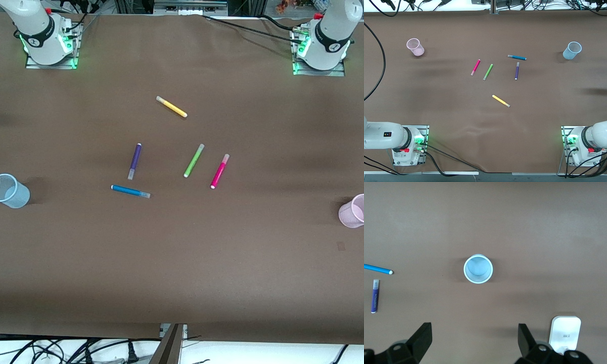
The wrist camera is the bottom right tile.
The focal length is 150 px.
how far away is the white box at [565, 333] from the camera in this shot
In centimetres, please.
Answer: Around 61.2 centimetres
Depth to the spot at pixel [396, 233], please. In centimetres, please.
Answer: Around 51.1 centimetres
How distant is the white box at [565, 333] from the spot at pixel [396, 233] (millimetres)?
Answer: Around 765 millimetres
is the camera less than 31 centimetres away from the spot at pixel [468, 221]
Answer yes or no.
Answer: No
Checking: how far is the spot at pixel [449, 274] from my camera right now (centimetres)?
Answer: Around 55.2 centimetres
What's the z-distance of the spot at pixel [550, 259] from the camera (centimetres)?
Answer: Around 56.2 centimetres
